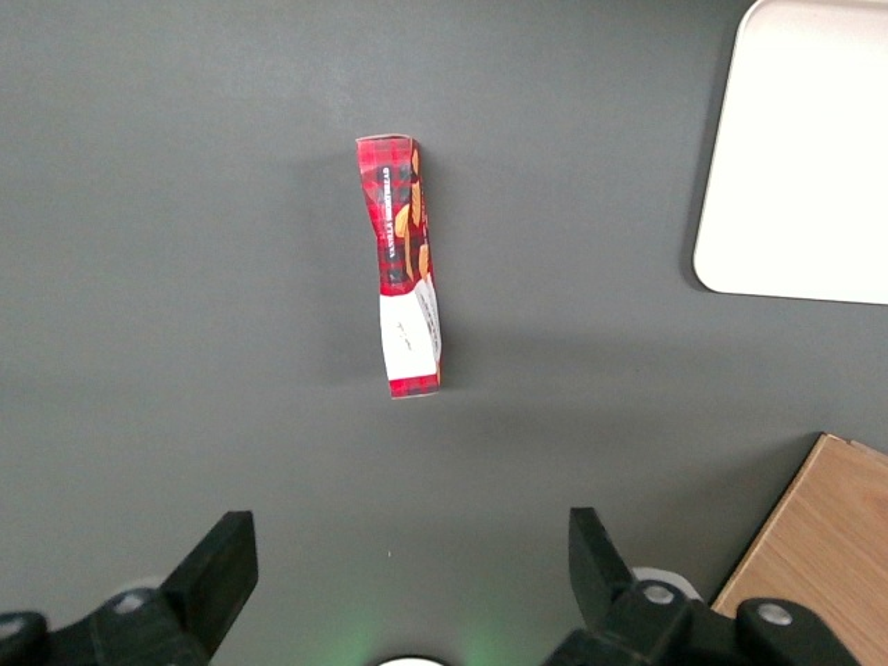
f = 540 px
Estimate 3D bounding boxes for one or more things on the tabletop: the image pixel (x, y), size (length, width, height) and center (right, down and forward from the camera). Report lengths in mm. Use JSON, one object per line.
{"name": "red snack packet", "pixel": [389, 165], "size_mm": [217, 49, 79], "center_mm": [-35, -57, 481]}

